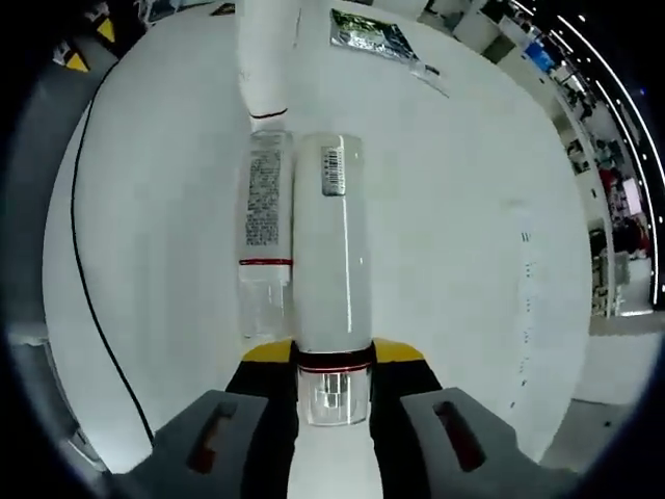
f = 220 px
Relative to the camera, the white table at pixel 457,229 sits at a depth of 16.8 cm.
Weighing the frosted white bottle at pixel 331,250 against pixel 505,365 for camera distance, the nearer is the frosted white bottle at pixel 331,250.
The range from the camera to pixel 295,342 is 10.1 cm.
The front-to-back separation from pixel 323,416 back to pixel 346,88 is 7.3 cm.
Comparing pixel 307,385 with pixel 480,224, the object at greater depth is pixel 480,224.
Relative to the camera, pixel 179,390 sits at a depth of 10.3 cm.
